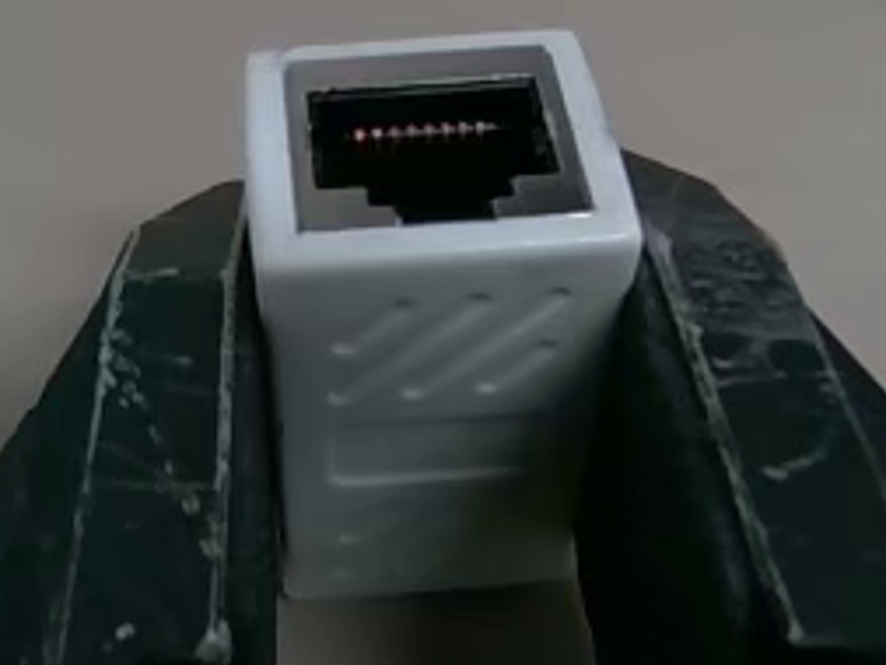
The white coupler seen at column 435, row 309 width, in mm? about 19 mm
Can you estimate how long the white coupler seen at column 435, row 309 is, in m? about 0.035 m
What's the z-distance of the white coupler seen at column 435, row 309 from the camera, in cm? about 7.3 cm
